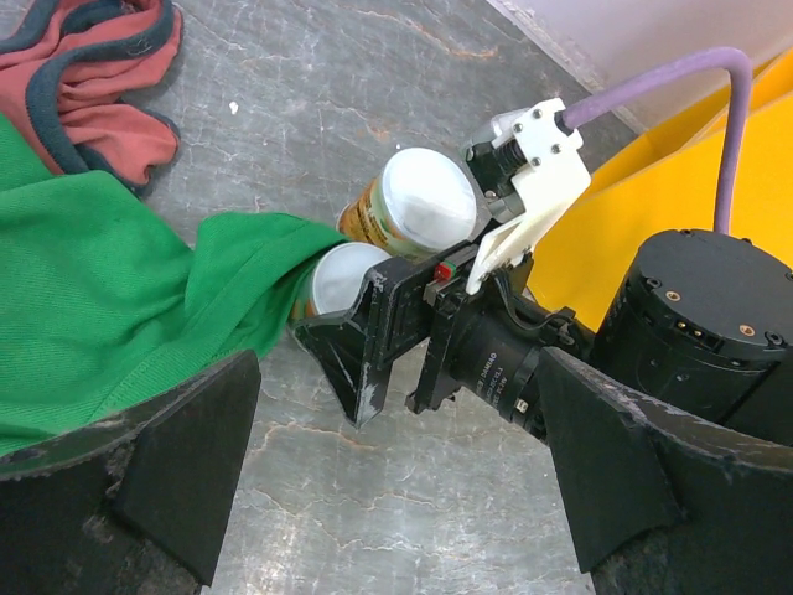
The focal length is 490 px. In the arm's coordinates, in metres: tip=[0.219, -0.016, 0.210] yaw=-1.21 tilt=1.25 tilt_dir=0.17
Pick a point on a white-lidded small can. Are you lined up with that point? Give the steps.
White-lidded small can: at (414, 211)
Where the gripper would land if it went straight down: (248, 411)
Gap right in the picture ~ 0.078 m
Gap up in the picture ~ 0.127 m
Picture right, in the arm's axes = (cos(yaw), sin(yaw)) = (cos(-1.21), sin(-1.21)) = (0.353, -0.936)
Picture up, in the arm's axes = (-sin(yaw), cos(yaw)) = (0.936, 0.353)
Move = gap right * picture right + gap up * picture up = 0.078 * (0.353, -0.936) + 0.127 * (0.936, 0.353) = (0.146, -0.028) m
Goal = tip + move = (0.219, -0.016) + (0.146, -0.028) = (0.365, -0.044) m
Distance to move = sqrt(0.146**2 + (-0.028)**2) = 0.149 m
Lined up (within 0.02 m)? 0.149 >= 0.02, so no
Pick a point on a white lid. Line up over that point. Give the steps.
White lid: at (337, 278)
Where the gripper would land if it went straight down: (248, 411)
Gap right in the picture ~ 0.032 m
Gap up in the picture ~ 0.077 m
Picture right, in the arm's axes = (cos(yaw), sin(yaw)) = (cos(-1.21), sin(-1.21)) = (0.353, -0.936)
Picture up, in the arm's axes = (-sin(yaw), cos(yaw)) = (0.936, 0.353)
Move = gap right * picture right + gap up * picture up = 0.032 * (0.353, -0.936) + 0.077 * (0.936, 0.353) = (0.083, -0.003) m
Goal = tip + move = (0.219, -0.016) + (0.083, -0.003) = (0.302, -0.019) m
Distance to move = sqrt(0.083**2 + (-0.003)**2) = 0.083 m
Lined up before moving (within 0.02 m)? 0.083 >= 0.02, so no
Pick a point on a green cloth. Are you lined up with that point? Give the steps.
Green cloth: at (117, 312)
Where the gripper would land if it went straight down: (248, 411)
Gap right in the picture ~ -0.083 m
Gap up in the picture ~ 0.046 m
Picture right, in the arm's axes = (cos(yaw), sin(yaw)) = (cos(-1.21), sin(-1.21)) = (0.353, -0.936)
Picture up, in the arm's axes = (-sin(yaw), cos(yaw)) = (0.936, 0.353)
Move = gap right * picture right + gap up * picture up = -0.083 * (0.353, -0.936) + 0.046 * (0.936, 0.353) = (0.014, 0.094) m
Goal = tip + move = (0.219, -0.016) + (0.014, 0.094) = (0.233, 0.078) m
Distance to move = sqrt(0.014**2 + 0.094**2) = 0.095 m
Lined up (within 0.02 m)? 0.095 >= 0.02, so no
